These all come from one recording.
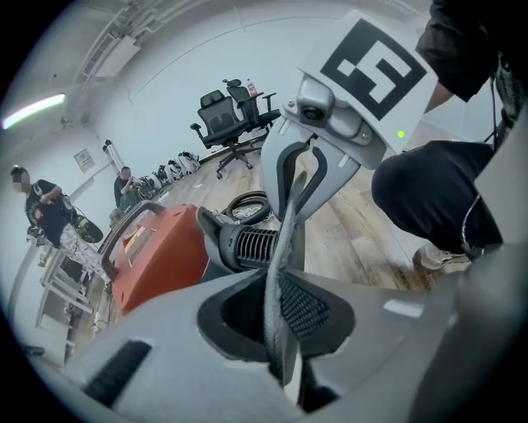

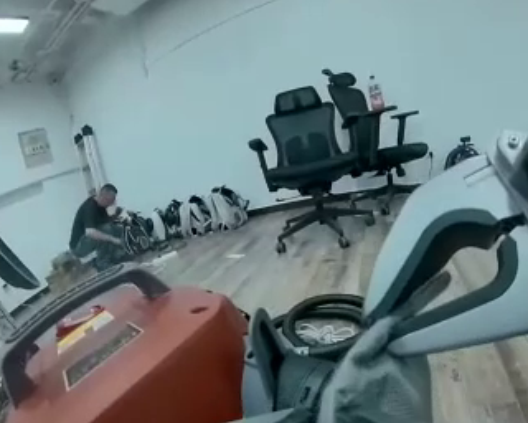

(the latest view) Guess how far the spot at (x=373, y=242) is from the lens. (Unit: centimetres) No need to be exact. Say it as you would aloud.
One hundred thirty-six centimetres
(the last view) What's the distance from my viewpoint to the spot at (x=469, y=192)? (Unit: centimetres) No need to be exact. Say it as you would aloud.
Ten centimetres
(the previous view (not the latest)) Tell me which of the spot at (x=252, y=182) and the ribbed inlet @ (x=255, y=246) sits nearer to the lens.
The ribbed inlet @ (x=255, y=246)
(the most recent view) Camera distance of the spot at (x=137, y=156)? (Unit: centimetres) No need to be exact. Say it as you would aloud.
Three hundred sixty-seven centimetres
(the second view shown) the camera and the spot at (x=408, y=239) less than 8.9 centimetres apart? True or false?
False
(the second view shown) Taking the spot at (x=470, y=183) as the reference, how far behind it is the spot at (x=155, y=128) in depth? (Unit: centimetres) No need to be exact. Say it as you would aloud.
Three hundred thirty-three centimetres
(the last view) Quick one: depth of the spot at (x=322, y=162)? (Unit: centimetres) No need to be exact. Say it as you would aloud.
One hundred forty-four centimetres
